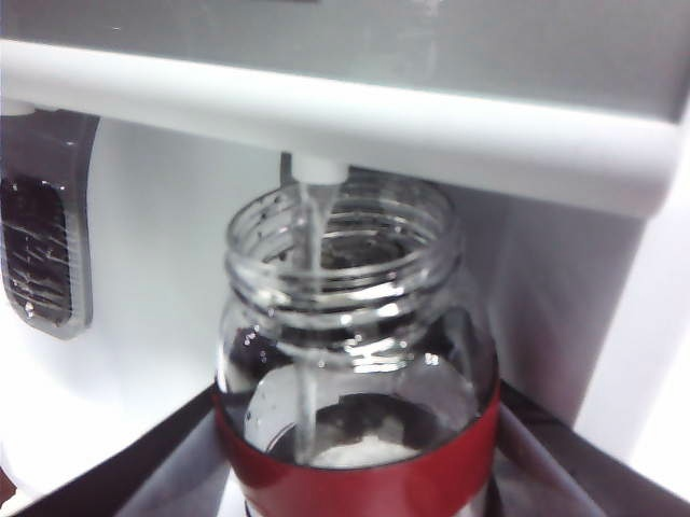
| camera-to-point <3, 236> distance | 19.4 centimeters. |
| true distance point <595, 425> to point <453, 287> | 4.2 centimeters. |
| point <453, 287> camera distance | 8.6 centimeters. |
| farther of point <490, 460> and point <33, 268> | Point <33, 268>. |
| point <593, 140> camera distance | 6.5 centimeters. |
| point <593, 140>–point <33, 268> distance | 20.5 centimeters. |
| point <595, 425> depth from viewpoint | 9.6 centimeters. |
